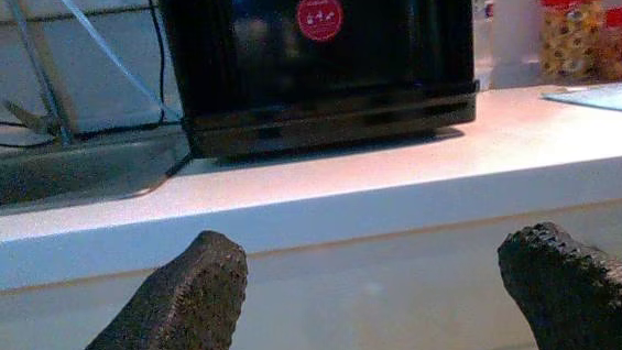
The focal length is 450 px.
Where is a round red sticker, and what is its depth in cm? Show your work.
Location: (317, 14)
Endpoints: (295, 16), (342, 16)
Size in the image = 342 − 295 = 47 px
True size ≈ 4.6 cm
Depth = focal length × true size ÷ size in the image = 450 × 4.6 ÷ 47 = 44.0 cm
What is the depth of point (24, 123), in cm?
74.6
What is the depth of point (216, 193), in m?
0.338
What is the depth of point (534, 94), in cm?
64.9
